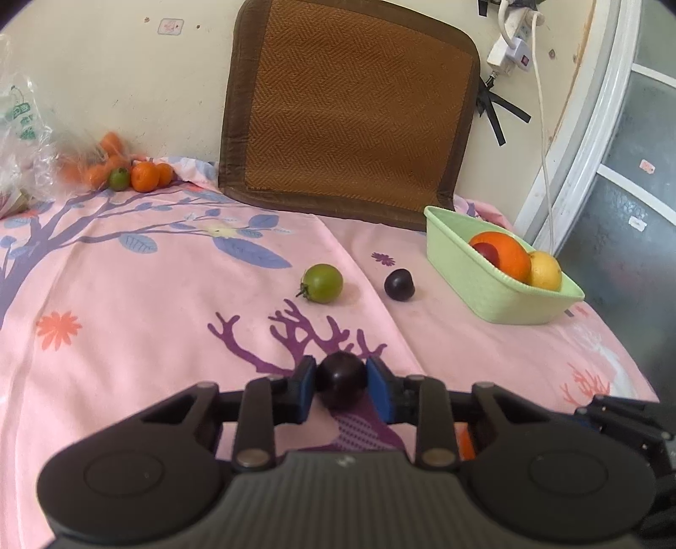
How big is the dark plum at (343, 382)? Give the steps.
Physical span ≈ 2.2 cm
Edge pixels: (322, 361), (357, 396)
Span in the image = √((357 - 322)² + (396 - 361)²) = 49 px
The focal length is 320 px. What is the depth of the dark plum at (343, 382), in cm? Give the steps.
Depth = focal length · physical span / span in the image = 320 · 2.2 / 49 = 14.4 cm
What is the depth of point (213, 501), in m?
0.046
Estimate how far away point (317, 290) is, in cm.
21.3
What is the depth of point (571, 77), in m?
0.447
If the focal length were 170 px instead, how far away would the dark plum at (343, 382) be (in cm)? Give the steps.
Depth = focal length · physical span / span in the image = 170 · 2.2 / 49 = 7.6 cm
